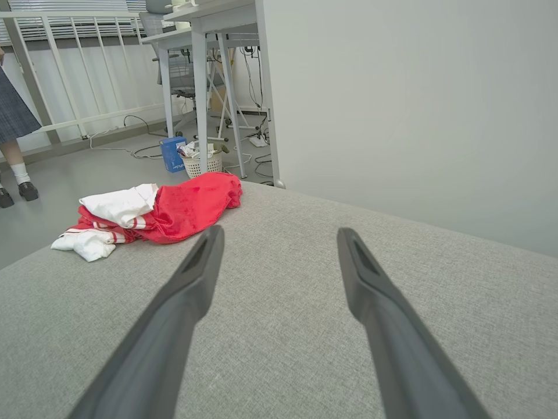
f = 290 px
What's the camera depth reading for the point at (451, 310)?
248 mm
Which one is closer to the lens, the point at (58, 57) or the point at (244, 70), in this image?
the point at (58, 57)
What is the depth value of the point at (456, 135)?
505 mm
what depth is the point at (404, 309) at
72 mm
